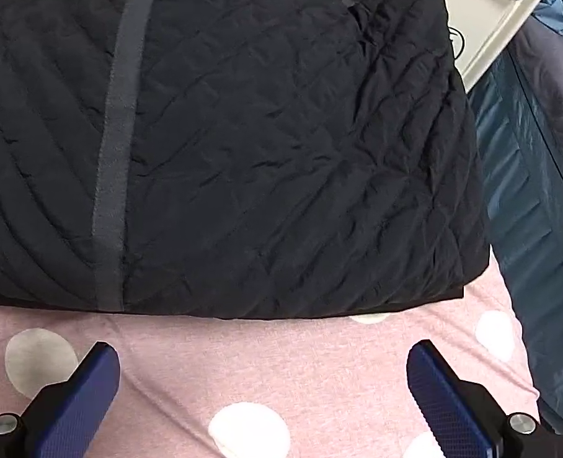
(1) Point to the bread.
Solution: can't see any bread
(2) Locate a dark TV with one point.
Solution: no dark TV in this image
(3) What depth does the camera see the teal padded cover at pixel (536, 208) at? In cm, please.
Solution: 94.1
